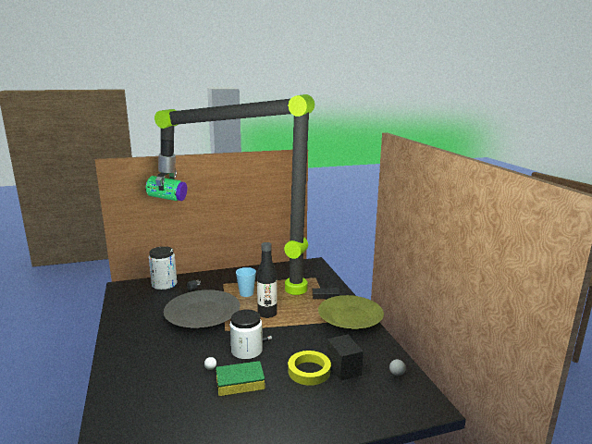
Q1. Say the depth of the jar seen at 246,334. Reply in plain English.
A1. The image puts the jar seen at 246,334 at a depth of 3.9 ft.

Q2. Which of the cup seen at 246,281 and the box seen at 345,357 is at the greater distance from the camera? Reply in plain English.
A2. Of the two, the cup seen at 246,281 and the box seen at 345,357, the farther is the cup.

Q3. Measured from the camera, is the spot at 174,162 farther than the spot at 303,352?
A3. yes

Q4. Range to the spot at 353,320? Reply in plain English.
A4. The camera sees the spot at 353,320 at a depth of 4.6 ft.

